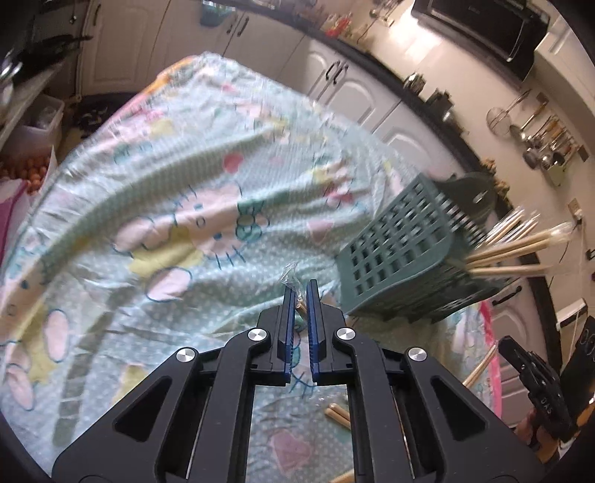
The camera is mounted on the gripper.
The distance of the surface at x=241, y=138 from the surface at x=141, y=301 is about 20.5 cm.
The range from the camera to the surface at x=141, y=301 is 11.9 cm.
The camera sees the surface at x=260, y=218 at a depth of 20.6 cm.
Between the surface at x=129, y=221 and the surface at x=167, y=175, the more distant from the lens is the surface at x=167, y=175.
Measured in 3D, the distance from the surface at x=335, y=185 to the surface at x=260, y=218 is 13.4 cm.
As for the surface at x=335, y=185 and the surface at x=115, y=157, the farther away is the surface at x=335, y=185.
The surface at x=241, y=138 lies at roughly 24.7 cm from the camera.
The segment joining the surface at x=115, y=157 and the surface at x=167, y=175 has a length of 6.3 cm.
